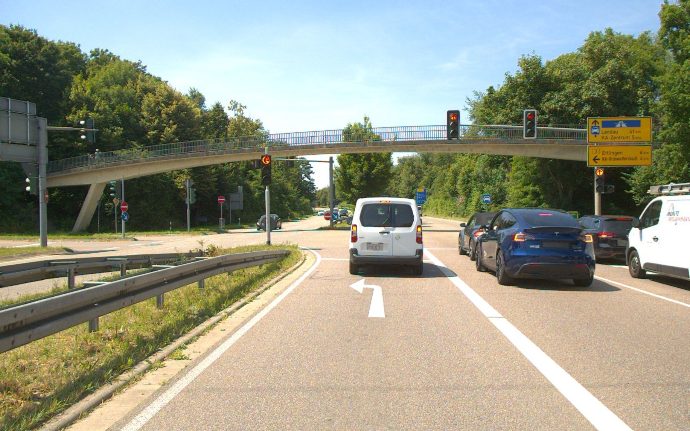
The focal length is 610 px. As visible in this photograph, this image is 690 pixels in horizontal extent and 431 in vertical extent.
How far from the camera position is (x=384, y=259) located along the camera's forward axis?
1419 cm

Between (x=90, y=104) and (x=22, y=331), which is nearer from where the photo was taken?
(x=22, y=331)

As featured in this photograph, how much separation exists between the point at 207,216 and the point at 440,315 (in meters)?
73.6

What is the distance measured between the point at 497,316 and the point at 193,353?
457 cm

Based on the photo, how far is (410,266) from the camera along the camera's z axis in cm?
1468

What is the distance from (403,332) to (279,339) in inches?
60.9

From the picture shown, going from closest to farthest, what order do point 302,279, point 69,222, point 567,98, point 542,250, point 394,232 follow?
1. point 542,250
2. point 302,279
3. point 394,232
4. point 567,98
5. point 69,222

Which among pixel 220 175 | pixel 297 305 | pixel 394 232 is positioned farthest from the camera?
pixel 220 175

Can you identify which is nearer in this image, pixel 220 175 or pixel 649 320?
pixel 649 320

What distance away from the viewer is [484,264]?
1542cm

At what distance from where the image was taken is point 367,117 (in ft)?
221

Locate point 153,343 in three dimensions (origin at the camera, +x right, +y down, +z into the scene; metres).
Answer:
(-2.08, 1.33, 6.62)

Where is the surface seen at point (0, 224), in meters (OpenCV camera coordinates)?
(-29.96, 0.72, 53.48)

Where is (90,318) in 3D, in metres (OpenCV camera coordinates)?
(-2.42, 0.93, 5.84)

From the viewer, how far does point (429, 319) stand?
872cm

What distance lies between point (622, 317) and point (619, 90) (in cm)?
4041

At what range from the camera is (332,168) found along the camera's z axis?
195 ft

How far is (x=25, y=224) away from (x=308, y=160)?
83.4 ft

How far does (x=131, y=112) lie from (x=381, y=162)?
28744 millimetres

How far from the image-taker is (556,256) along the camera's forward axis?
470 inches

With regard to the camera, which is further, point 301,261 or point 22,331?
point 301,261

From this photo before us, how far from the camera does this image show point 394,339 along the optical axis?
734cm

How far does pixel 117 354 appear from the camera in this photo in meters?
6.09
